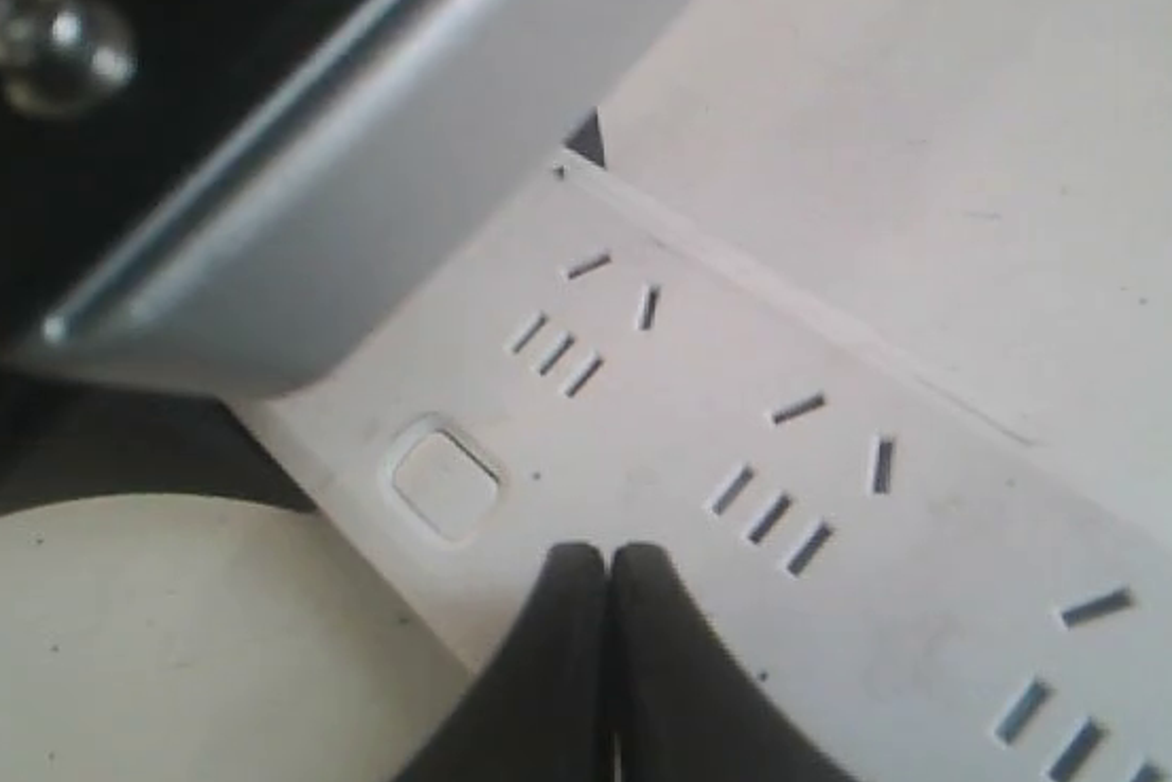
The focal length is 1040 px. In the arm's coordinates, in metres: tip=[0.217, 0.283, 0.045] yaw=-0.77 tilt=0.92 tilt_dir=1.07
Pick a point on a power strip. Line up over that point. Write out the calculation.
Power strip: pixel (999, 653)
Where the gripper would land: (660, 706)
Gap right in the picture ≈ 0.045 m
Gap up in the picture ≈ -0.004 m
Picture right, in the arm's axes = (cos(yaw), sin(yaw)) = (cos(-0.77), sin(-0.77)) = (0.718, -0.696)
Picture up, in the arm's axes = (-sin(yaw), cos(yaw)) = (0.696, 0.718)
Move = gap right × picture right + gap up × picture up = 0.045 × (0.718, -0.696) + (-0.004) × (0.696, 0.718) = (0.030, -0.034) m
New position = tip + move = (0.217, 0.283) + (0.030, -0.034) = (0.247, 0.249) m
Length of the move = √(0.030² + (-0.034)²) = 0.045 m
Lined up already (within 0.02 m)? 0.045 ≥ 0.02, so no
